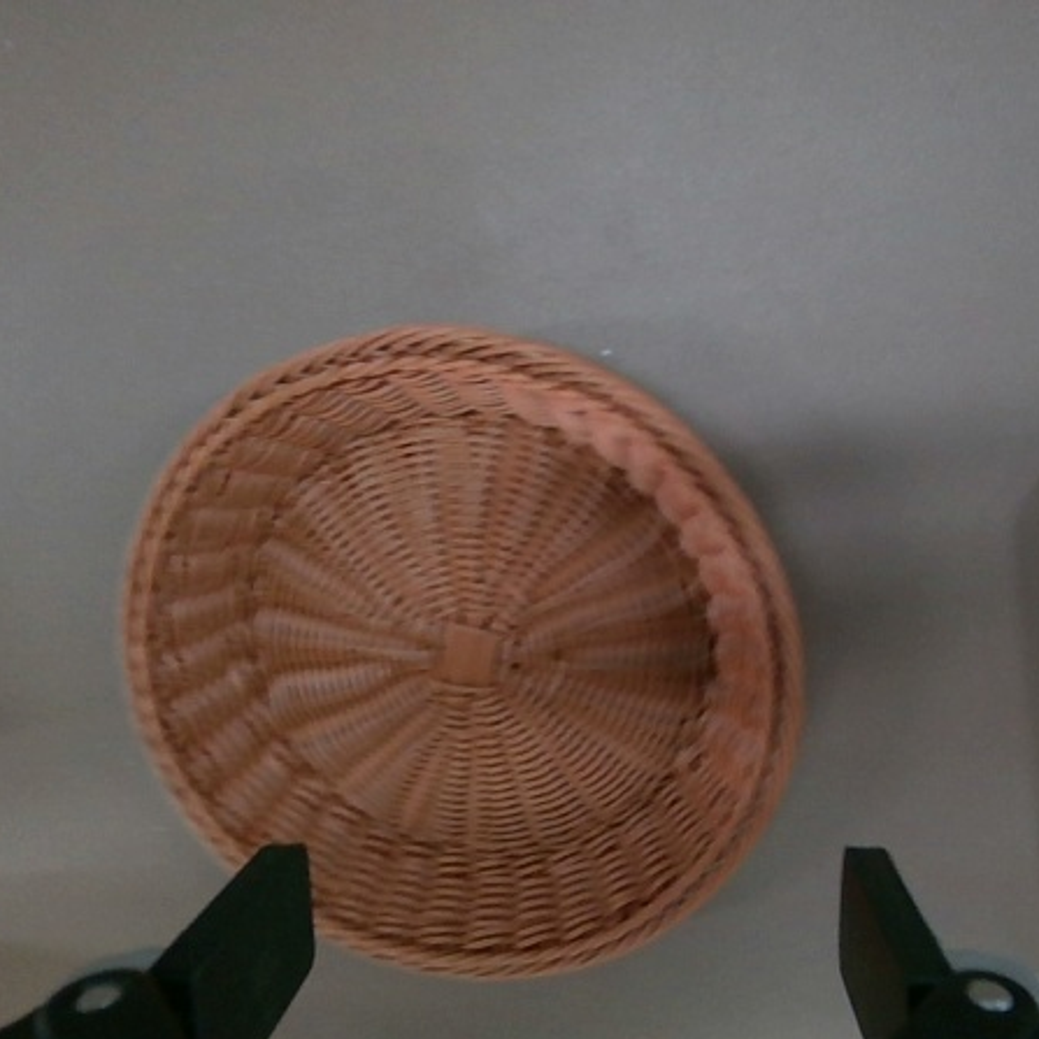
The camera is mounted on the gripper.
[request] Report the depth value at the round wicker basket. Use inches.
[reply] 16.4
